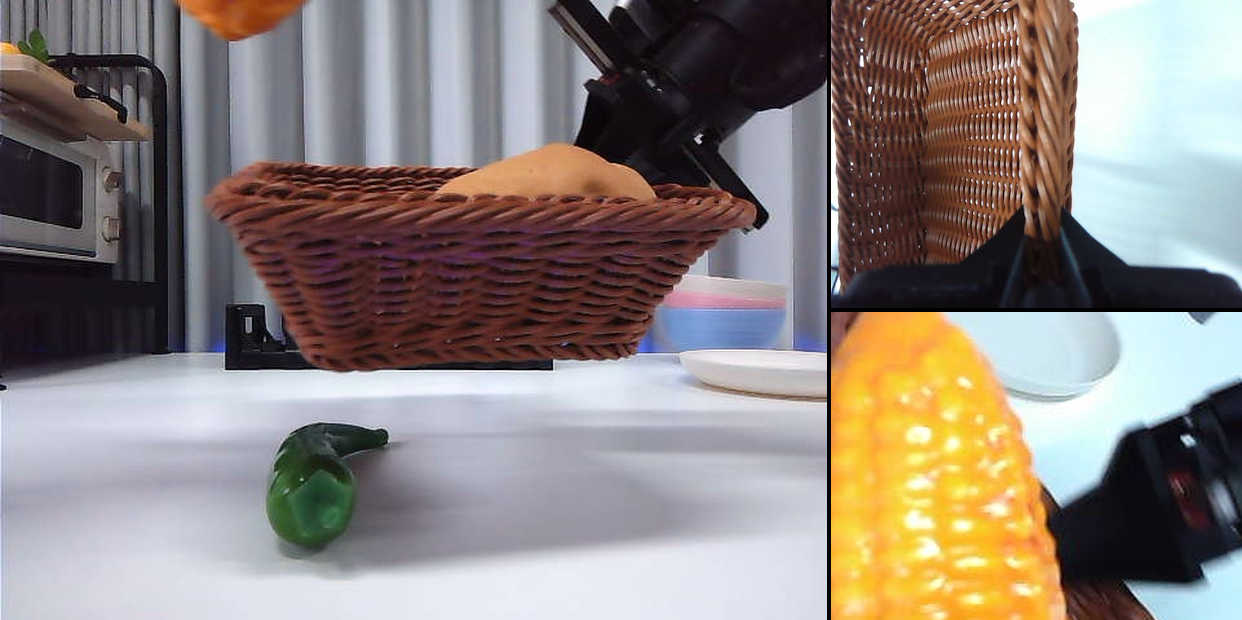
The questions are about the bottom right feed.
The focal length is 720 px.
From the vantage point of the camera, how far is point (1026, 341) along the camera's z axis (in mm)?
675

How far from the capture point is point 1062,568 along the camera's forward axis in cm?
31.5

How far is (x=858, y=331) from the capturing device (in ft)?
0.370

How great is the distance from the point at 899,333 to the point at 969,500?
2.9 cm

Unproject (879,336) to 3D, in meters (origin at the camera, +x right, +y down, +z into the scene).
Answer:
(-0.024, -0.020, 0.108)

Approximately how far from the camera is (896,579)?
0.092 metres

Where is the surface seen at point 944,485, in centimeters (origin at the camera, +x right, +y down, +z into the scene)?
(-1.2, 0.2, 9.6)

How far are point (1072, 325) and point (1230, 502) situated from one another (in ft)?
1.515

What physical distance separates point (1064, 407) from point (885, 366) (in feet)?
1.741

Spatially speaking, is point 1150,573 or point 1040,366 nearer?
point 1150,573

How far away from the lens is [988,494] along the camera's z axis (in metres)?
0.099

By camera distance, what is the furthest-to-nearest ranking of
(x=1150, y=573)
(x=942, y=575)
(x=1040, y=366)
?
(x=1040, y=366)
(x=1150, y=573)
(x=942, y=575)

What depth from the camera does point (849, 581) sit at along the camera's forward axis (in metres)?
0.092

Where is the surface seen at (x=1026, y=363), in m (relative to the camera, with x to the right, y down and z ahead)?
(-0.010, -0.090, 0.649)

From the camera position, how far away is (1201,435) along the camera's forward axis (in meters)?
0.285

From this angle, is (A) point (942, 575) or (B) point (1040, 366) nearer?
(A) point (942, 575)

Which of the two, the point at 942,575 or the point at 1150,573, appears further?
the point at 1150,573

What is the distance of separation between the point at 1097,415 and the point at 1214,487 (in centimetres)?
36.8

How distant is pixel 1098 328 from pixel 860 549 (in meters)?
0.633

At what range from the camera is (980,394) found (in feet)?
0.343

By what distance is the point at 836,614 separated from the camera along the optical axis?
9.2 cm

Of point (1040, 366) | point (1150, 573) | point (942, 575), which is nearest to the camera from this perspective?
point (942, 575)
